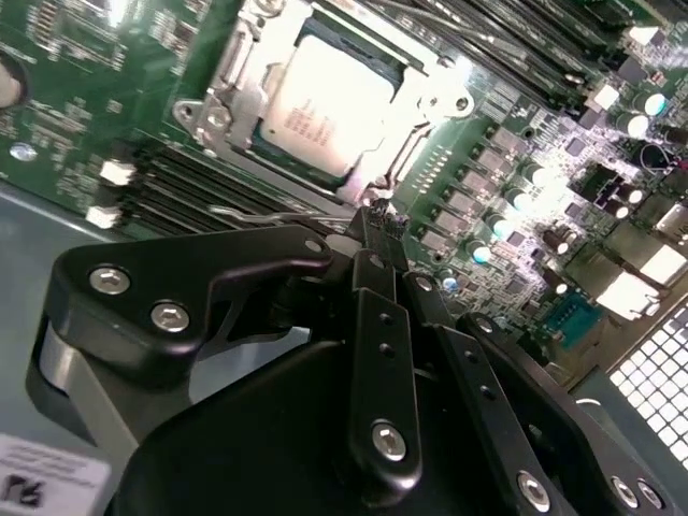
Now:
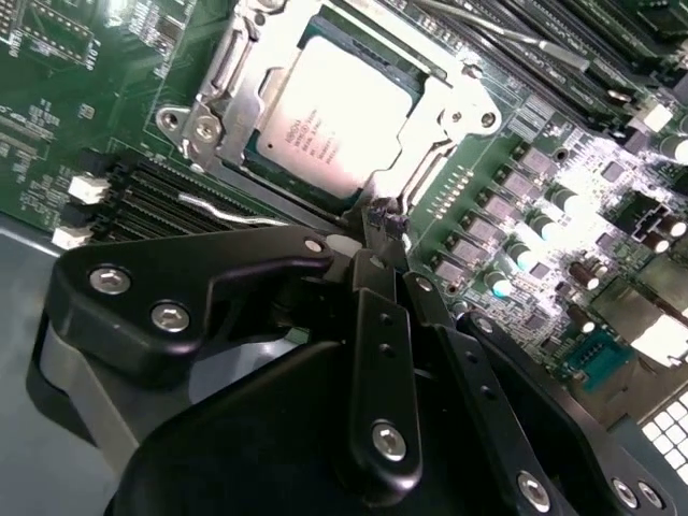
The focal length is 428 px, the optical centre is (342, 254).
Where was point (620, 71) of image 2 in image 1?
[576, 57]
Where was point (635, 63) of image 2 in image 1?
[588, 51]
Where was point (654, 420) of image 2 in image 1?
[620, 368]
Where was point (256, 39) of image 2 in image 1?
[257, 39]
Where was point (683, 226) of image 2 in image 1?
[639, 193]
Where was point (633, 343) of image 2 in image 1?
[598, 299]
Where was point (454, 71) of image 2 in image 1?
[429, 62]
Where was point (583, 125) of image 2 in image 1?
[544, 105]
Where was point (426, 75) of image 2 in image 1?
[404, 66]
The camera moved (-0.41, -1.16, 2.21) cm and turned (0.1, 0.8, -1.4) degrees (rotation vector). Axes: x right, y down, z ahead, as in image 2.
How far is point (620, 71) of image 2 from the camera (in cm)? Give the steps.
In image 1: (576, 57)
Lens distortion: small
With the camera's turn undone = (576, 57) rotated by (-0.1, -0.8, 1.4) degrees = (573, 65)
Disparity in x = 573 - 620 = -47 px
Pixels from centre = 573 - 342 = 231 px
Depth = (focal length × move right - pixels from centre × move ahead) / disparity = (428 × (-0.41) - 231 × 2.21) / (-47) = (-175.48 - 510.51) / (-47) = -685.99 / (-47) = 14.6 cm
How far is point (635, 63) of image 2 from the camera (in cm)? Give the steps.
In image 1: (588, 51)
Lens distortion: small
With the camera's turn undone = (588, 51) rotated by (-0.1, -0.8, 1.4) degrees = (585, 59)
Disparity in x = 585 - 635 = -50 px
Pixels from centre = 585 - 342 = 243 px
Depth = (focal length × move right - pixels from centre × move ahead) / disparity = (428 × (-0.41) - 243 × 2.21) / (-50) = (-175.48 - 537.03) / (-50) = -712.51 / (-50) = 14.3 cm
